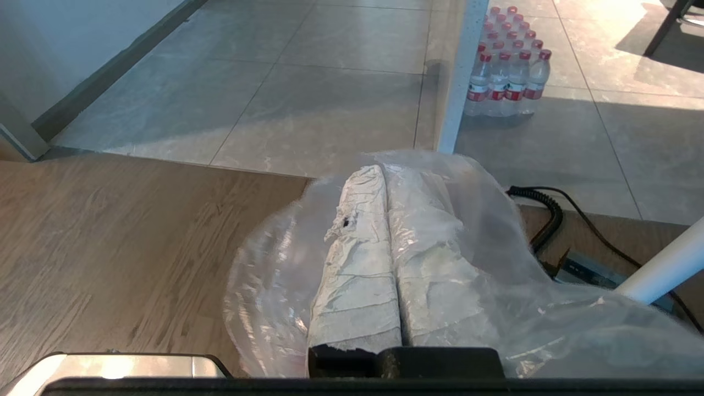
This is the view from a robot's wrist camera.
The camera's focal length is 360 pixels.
1. Check which of the spot at (120, 344) and the spot at (19, 267) is farther from the camera.
spot at (19, 267)
2. whats closer to the camera the spot at (502, 113) or the spot at (600, 276)
spot at (600, 276)
3. Is it the case that the spot at (161, 165) lies farther from the camera than the spot at (195, 301)?
yes
4. What's the distance to the spot at (128, 187) from the camera position? In centimeters, please.
102.6
5. How long would a straight line from the spot at (120, 344) to the spot at (600, 276) be? In centimeters, please.
103.9
